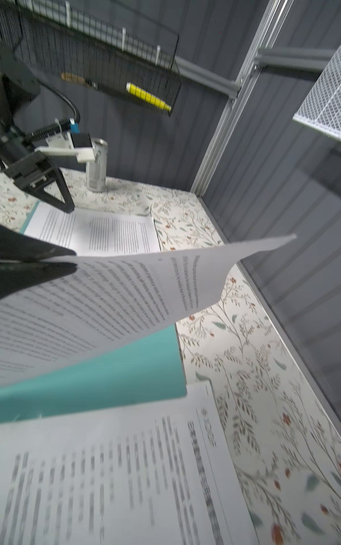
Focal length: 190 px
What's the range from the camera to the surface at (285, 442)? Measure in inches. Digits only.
11.7
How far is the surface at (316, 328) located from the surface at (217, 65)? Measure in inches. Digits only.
31.3
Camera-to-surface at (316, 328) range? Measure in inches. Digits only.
16.3
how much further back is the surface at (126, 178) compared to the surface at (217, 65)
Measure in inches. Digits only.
8.1
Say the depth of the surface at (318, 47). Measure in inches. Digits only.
17.3
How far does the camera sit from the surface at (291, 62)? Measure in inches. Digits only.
18.7
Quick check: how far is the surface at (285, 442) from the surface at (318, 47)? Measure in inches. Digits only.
31.7
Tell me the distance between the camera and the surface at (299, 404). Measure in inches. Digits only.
13.6
